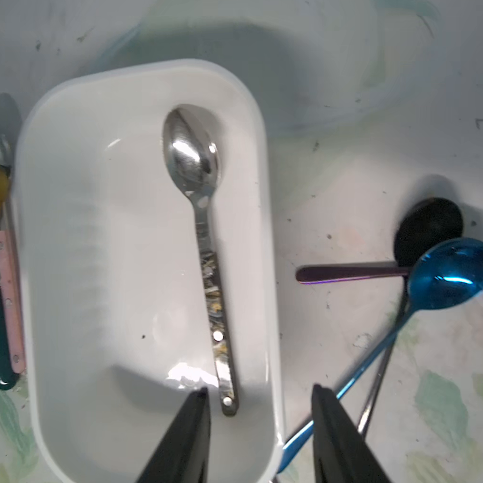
Q1. Reading the picture downward from its upper edge, which comes last, the blue spoon at x=452, y=274 or the silver spoon at x=189, y=149?
A1. the blue spoon

Q2. If the robot kept only the left half of the image, would the blue spoon at x=452, y=274 still be visible?
A2. no

Q3. With the photo rotated by one half turn, is the silver spoon at x=189, y=149 to the right or left of the blue spoon at x=452, y=274?
A3. right

